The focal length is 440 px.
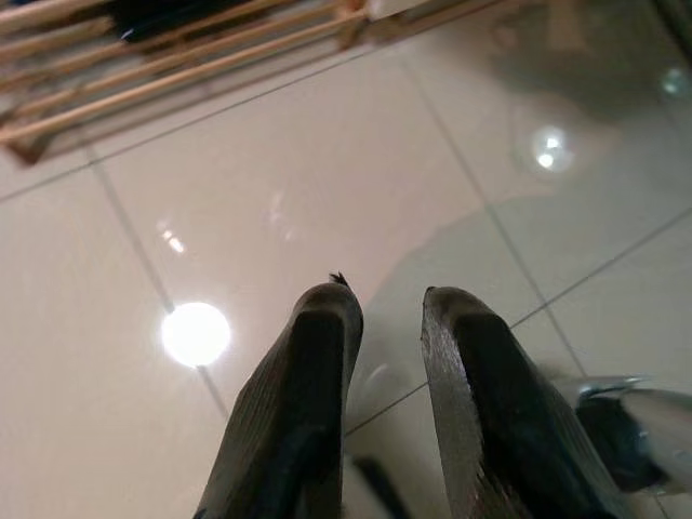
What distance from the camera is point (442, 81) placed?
0.848 m

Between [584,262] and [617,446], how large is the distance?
484 mm

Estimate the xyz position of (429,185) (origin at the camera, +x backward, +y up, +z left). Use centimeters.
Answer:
(-81.5, 13.8, -15.0)

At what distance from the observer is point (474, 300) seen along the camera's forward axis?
0.088 meters

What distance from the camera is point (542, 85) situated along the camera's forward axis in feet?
2.880

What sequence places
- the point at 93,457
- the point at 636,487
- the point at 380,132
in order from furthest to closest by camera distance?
the point at 380,132, the point at 93,457, the point at 636,487

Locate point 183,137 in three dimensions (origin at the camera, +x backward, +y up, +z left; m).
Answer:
(-0.729, 0.203, 0.274)

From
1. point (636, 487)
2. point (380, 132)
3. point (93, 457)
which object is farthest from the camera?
point (380, 132)

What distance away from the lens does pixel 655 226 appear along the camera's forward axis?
0.892 meters

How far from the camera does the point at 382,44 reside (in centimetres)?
83.7

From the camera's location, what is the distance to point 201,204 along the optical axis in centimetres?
71.7

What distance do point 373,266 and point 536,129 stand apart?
436 mm

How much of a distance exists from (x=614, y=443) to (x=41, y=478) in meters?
0.712

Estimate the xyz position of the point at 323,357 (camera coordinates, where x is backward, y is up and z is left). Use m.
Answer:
(-0.067, -0.015, 0.004)

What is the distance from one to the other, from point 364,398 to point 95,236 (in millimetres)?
494

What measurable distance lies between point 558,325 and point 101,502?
2.571 ft

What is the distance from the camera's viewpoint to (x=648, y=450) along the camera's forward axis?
42.0 cm

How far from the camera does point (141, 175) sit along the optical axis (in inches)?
27.78

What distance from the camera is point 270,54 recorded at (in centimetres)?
78.6

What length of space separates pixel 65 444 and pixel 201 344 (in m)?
0.222

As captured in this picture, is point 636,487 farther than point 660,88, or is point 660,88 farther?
point 660,88

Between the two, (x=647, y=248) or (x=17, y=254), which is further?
(x=647, y=248)
